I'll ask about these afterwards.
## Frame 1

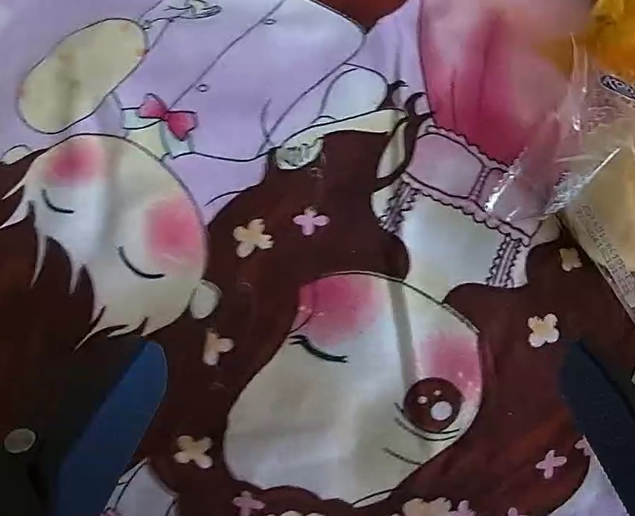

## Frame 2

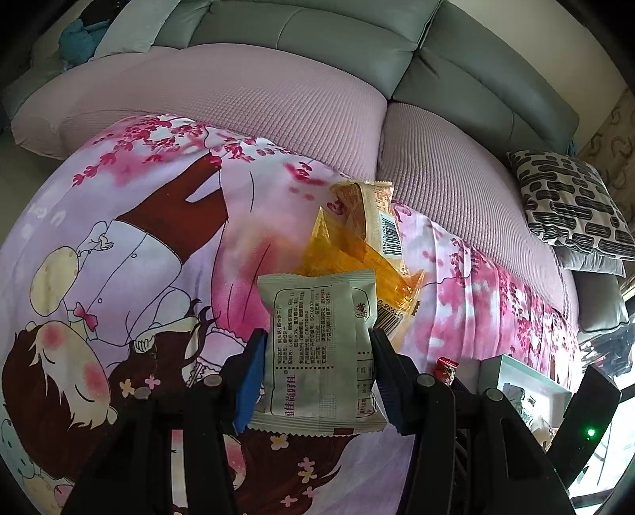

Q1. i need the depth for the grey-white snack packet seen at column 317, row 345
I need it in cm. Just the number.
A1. 10.5

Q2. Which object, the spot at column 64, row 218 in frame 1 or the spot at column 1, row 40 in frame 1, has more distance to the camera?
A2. spot at column 1, row 40 in frame 1

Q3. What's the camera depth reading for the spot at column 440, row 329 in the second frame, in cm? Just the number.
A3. 20.6

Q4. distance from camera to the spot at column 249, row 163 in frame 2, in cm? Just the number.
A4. 22.6

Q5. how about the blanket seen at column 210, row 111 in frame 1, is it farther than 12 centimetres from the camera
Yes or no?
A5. yes

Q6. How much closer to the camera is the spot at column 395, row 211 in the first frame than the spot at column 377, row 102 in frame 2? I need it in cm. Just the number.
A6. 35.7

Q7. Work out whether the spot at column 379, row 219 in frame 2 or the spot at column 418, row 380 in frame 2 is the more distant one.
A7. spot at column 379, row 219 in frame 2

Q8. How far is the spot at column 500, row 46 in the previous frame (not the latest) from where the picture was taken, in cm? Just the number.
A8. 18.5

